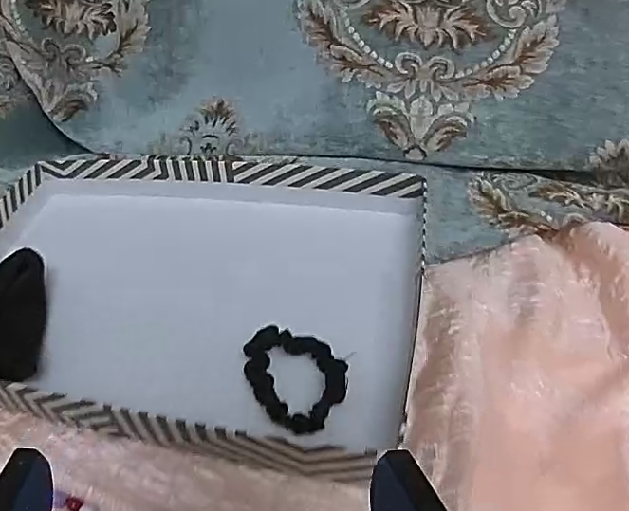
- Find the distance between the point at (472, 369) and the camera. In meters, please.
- 0.314m
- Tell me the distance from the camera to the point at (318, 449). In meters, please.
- 0.258m
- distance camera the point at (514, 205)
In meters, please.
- 0.423m
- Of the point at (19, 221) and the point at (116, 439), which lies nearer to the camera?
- the point at (116, 439)
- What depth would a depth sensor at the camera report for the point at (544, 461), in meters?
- 0.283m
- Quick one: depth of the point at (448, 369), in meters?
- 0.316m
